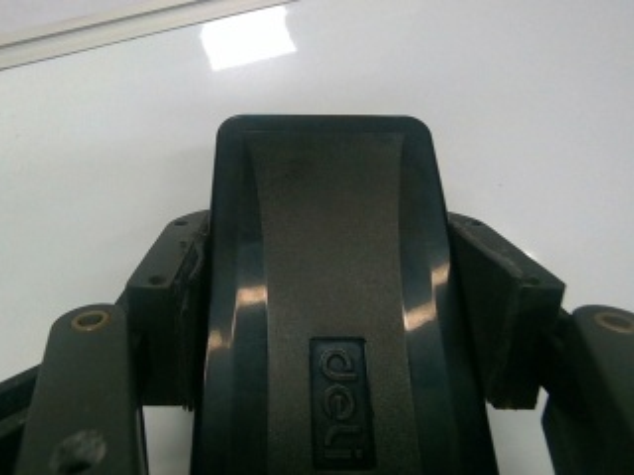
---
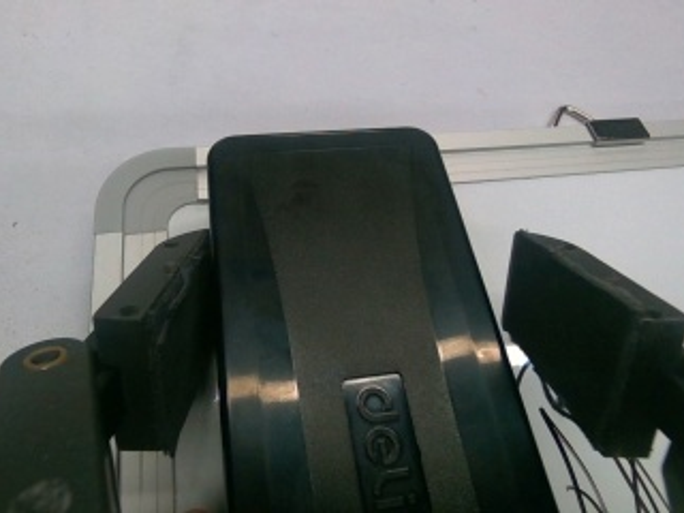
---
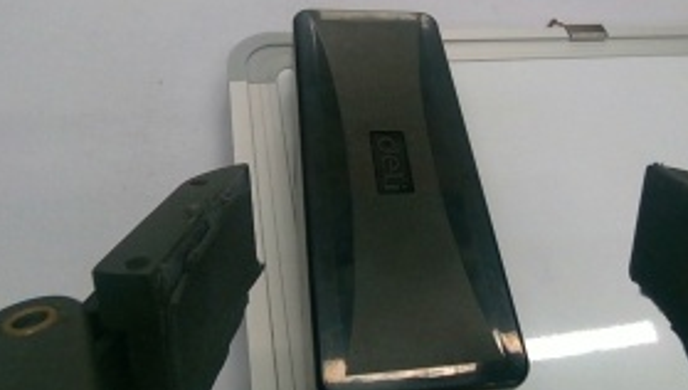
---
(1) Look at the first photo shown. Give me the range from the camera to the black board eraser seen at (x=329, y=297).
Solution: about 7.5 cm
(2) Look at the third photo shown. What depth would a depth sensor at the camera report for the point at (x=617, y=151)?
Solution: about 19.7 cm
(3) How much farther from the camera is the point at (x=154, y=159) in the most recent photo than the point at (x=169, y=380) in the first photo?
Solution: 11.9 cm
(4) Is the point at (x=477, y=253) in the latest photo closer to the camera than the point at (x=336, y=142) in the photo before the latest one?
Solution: nope
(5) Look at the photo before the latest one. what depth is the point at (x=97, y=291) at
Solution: about 9.9 cm
